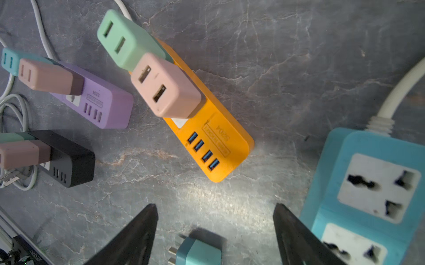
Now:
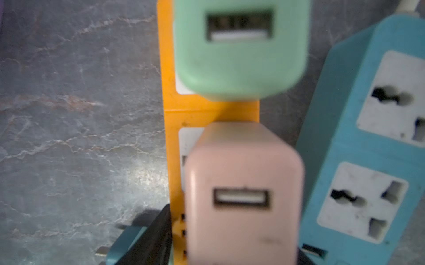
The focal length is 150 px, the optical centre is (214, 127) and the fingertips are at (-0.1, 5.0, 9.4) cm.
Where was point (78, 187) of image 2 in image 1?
[159, 205]
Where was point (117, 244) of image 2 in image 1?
[182, 248]
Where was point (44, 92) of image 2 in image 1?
[147, 147]
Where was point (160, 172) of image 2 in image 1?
[208, 203]
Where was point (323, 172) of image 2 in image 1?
[315, 228]
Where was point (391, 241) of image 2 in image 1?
out of view
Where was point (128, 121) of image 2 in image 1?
[191, 168]
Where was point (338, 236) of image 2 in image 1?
out of view
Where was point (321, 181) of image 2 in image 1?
[315, 233]
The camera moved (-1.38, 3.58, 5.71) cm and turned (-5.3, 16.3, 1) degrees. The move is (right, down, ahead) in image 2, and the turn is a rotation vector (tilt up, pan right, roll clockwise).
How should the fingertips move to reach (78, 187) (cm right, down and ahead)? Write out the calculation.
In image 1: (159, 205)
Lens distortion: small
Without the rotation = (159, 205) rotated by (5.3, -16.3, -1) degrees = (109, 200)
Disparity in x = 109 - 78 = 31 px
Pixels from centre = 109 - 214 = -105 px
Depth = (focal length · move right - pixels from centre · move ahead) / disparity = (150 · (-1.38) - (-105) · 5.71) / 31 = (-207 - (-599.55)) / 31 = 392.55 / 31 = 12.7 cm
Right of the camera ≈ -11.7 cm
Down from the camera ≈ 4.8 cm
From the fingertips = (right, down, depth) - fingertips = (-11.7, 4.8, 12.7) - (-0.1, 5.0, 9.4) = (-11.6, -0.2, 3.3) cm
Between the fingers? no
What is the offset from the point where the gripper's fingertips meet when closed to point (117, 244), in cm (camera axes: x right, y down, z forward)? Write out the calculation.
In image 1: (182, 248)
Lens distortion: small, but non-square pixels can throw off triangulation
Depth by eye ≈ 10.3 cm
Right of the camera ≈ -6.7 cm
Down from the camera ≈ 7.6 cm
From the fingertips = (right, down, depth) - fingertips = (-6.7, 7.6, 10.3) - (-0.1, 5.0, 9.4) = (-6.6, 2.6, 0.9) cm
Between the fingers? no
